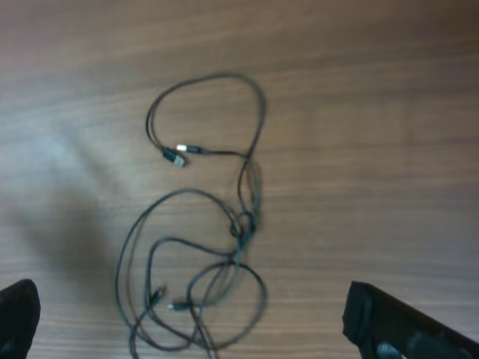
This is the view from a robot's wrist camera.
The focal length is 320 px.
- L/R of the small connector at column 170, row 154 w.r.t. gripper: left
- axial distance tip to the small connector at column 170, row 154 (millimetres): 311
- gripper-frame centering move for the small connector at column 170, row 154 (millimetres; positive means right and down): -35, 69
